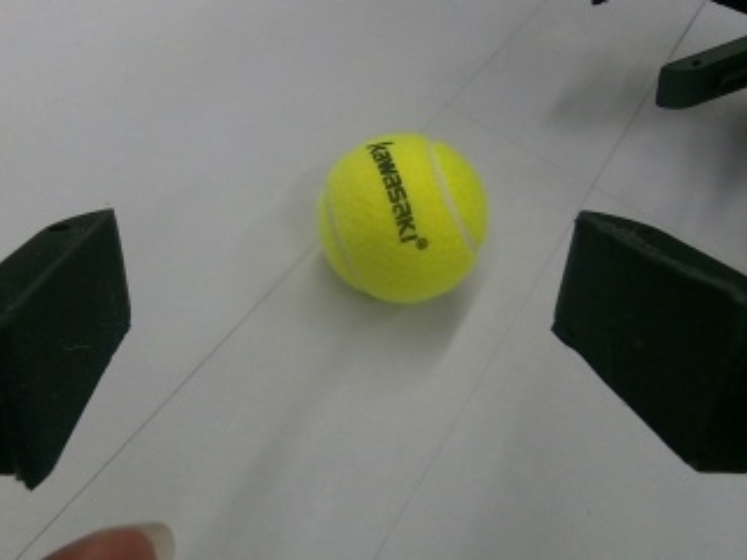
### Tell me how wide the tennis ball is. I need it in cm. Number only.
6.0

